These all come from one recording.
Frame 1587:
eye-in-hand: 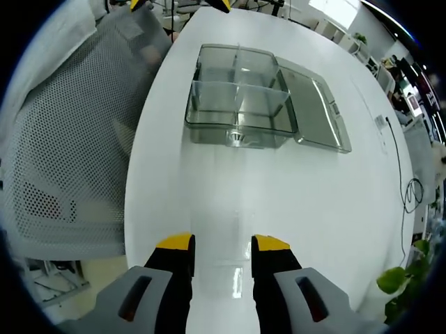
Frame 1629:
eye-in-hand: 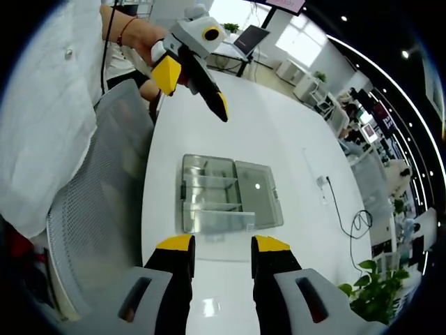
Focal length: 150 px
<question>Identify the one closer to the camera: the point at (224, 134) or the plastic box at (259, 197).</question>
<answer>plastic box at (259, 197)</answer>
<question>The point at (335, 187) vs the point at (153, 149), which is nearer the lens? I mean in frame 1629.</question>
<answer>point at (153, 149)</answer>
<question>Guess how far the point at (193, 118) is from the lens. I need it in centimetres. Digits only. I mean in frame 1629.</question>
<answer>43.4</answer>
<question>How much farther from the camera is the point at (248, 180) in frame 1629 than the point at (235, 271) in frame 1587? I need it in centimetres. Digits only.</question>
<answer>21.6</answer>
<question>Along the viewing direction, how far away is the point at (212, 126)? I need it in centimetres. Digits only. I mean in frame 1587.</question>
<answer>13.0</answer>
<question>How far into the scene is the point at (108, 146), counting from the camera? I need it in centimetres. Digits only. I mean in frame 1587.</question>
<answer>14.8</answer>
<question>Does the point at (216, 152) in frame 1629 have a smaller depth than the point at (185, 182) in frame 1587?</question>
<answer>no</answer>
